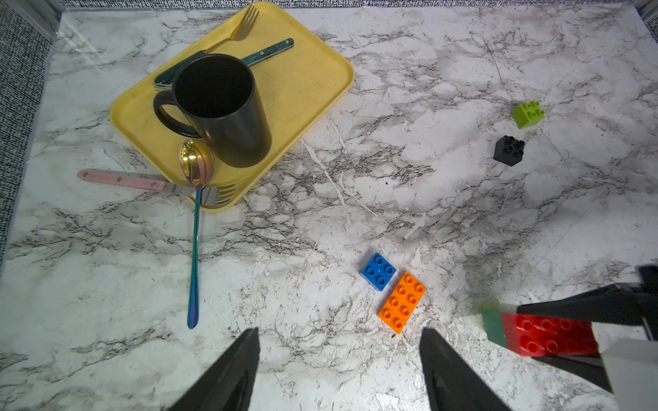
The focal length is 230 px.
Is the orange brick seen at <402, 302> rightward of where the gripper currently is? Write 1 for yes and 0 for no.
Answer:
1
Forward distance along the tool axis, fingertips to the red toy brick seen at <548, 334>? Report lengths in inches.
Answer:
2.7 in.
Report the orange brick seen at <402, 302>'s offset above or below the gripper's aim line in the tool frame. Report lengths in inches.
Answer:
Down: 5.1 in.
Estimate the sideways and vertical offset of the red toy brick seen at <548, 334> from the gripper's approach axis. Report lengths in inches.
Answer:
Right: 7.2 in, then down: 3.6 in.
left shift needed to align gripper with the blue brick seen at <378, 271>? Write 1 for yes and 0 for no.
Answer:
0
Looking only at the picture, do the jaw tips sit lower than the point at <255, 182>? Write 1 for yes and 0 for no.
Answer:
1.
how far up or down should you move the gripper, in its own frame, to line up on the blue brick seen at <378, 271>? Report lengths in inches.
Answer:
Down: 3.8 in.
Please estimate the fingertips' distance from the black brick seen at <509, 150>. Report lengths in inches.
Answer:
14.7 in.
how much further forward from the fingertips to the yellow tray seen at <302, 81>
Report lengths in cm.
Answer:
33.3 cm.
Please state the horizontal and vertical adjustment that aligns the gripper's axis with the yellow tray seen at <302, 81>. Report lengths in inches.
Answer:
Left: 2.0 in, then up: 3.7 in.
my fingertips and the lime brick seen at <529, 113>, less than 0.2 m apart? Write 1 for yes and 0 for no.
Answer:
0
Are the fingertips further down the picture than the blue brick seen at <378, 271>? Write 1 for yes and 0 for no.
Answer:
1.
